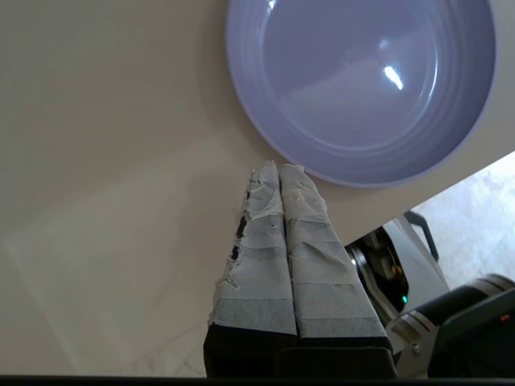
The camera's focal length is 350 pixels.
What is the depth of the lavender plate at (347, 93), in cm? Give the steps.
Physical span ≈ 18.5 cm
Edges: (237, 93), (488, 93)
Span in the image = 488 − 237 = 251 px
Depth = focal length × physical span / span in the image = 350 × 18.5 / 251 = 25.8 cm
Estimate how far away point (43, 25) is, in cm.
24.4
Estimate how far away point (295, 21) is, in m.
0.261
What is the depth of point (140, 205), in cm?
25.5
